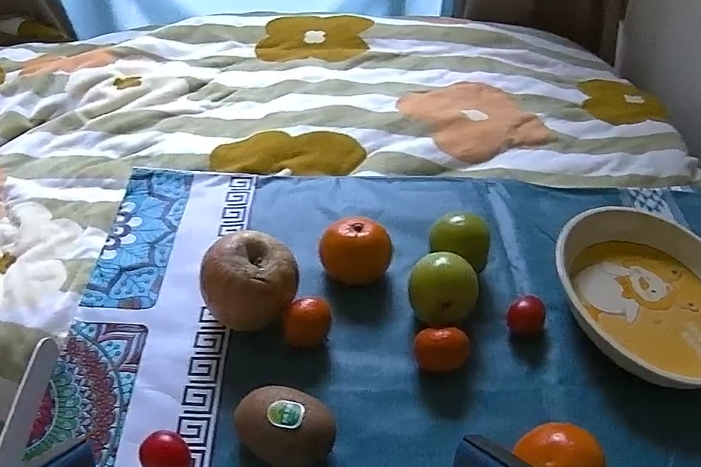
Work out how far the kiwi at pixel x=286, y=426 is from the camera's viewpoint. (in mm) 320
Does the bigger tangerine at pixel x=357, y=246 stretch wider than 20 mm? Return a boolean. True
How broad is the brown apple at pixel x=248, y=270 (mm)? 67
Not the pixel distance, the real one: how far is the cherry tomato at pixel x=164, y=457 from the kiwi at pixel x=286, y=426 (mm)? 76
width of the kiwi at pixel x=286, y=426 (mm)? 62
